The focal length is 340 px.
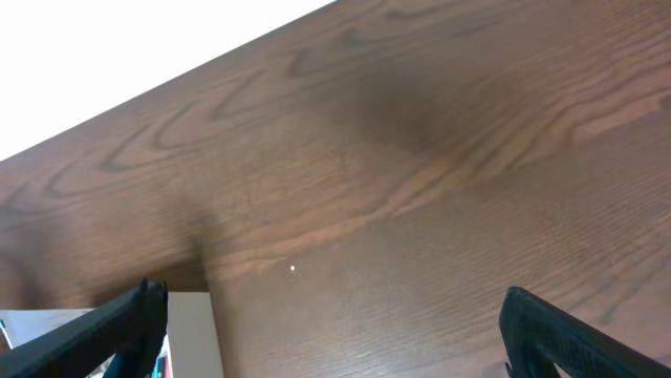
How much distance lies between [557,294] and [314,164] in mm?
312

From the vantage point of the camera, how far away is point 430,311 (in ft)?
1.218

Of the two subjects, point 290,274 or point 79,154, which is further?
point 79,154

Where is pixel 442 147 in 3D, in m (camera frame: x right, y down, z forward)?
(0.137, -0.050, 0.421)

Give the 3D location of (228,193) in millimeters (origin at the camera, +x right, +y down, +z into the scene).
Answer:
(-145, 9, 471)

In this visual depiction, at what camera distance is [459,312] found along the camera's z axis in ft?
1.195

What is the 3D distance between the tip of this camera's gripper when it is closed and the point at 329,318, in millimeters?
320

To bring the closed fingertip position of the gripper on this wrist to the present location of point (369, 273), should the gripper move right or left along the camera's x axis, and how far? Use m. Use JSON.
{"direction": "right", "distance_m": 0.044}

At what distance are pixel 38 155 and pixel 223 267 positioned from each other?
1.378 ft

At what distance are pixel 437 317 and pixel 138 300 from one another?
34.6 cm

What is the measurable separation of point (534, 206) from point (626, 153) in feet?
0.375

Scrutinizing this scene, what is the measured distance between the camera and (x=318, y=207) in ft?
1.429

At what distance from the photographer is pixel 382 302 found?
38.5 cm

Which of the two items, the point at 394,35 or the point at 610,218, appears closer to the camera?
the point at 610,218

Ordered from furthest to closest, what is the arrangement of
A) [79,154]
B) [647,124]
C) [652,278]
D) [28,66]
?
1. [79,154]
2. [28,66]
3. [647,124]
4. [652,278]

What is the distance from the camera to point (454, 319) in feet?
1.193

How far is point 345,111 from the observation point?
468 millimetres

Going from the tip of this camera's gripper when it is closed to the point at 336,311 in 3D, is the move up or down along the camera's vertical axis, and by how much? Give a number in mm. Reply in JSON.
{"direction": "down", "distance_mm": 108}

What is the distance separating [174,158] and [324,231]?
263 mm

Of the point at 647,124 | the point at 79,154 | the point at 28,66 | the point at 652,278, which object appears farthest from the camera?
the point at 79,154

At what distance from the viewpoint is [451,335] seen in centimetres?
35.9

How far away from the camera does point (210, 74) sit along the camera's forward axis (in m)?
0.543

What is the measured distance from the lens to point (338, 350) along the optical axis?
381mm

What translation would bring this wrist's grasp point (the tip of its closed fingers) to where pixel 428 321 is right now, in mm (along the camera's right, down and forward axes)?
(104, 111, 274)

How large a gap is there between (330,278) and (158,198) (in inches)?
11.12

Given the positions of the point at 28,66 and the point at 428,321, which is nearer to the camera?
the point at 428,321

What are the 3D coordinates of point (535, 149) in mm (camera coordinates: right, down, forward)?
(237, -44, 395)
